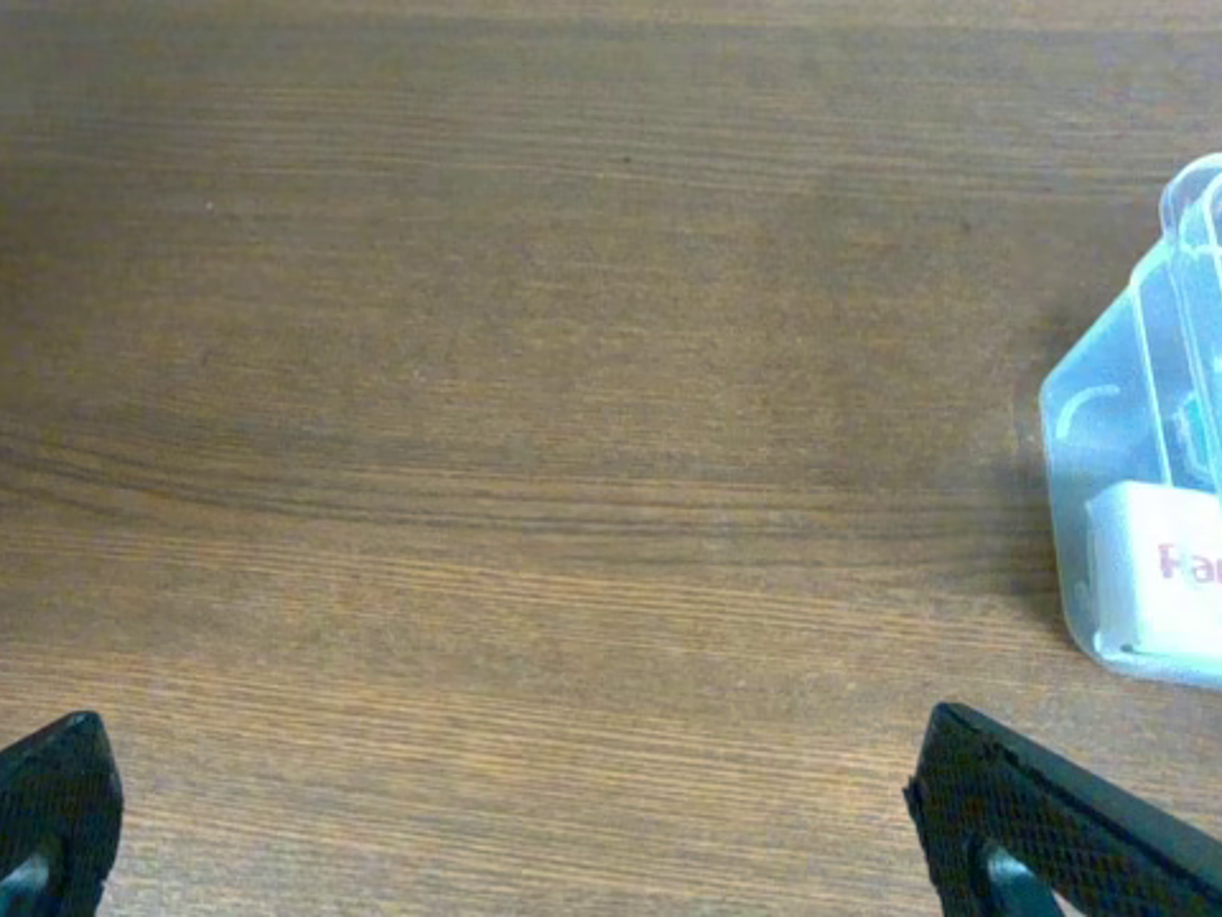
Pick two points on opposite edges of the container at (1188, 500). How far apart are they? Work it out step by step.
True span ~ 15.6 cm
Endpoints: (1188, 166), (1188, 681)
Span in the image = 681 - 166 = 515 px
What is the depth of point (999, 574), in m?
0.285
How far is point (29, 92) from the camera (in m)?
0.426
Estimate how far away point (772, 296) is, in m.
0.340
